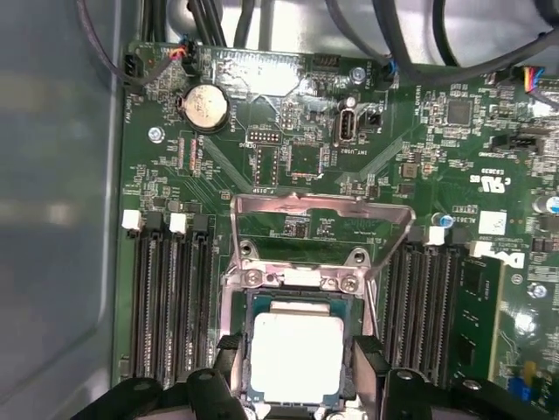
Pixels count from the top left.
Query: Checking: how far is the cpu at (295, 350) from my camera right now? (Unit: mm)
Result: Depth: 163mm.
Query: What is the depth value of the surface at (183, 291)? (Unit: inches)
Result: Roughly 6.6in from the viewpoint.
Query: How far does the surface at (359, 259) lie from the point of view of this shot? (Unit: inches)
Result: Roughly 6.8in.
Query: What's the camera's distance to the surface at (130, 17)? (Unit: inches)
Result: 6.6in or so.
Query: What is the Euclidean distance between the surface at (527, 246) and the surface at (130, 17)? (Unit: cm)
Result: It's about 22.9cm.
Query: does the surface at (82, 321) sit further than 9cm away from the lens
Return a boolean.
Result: true
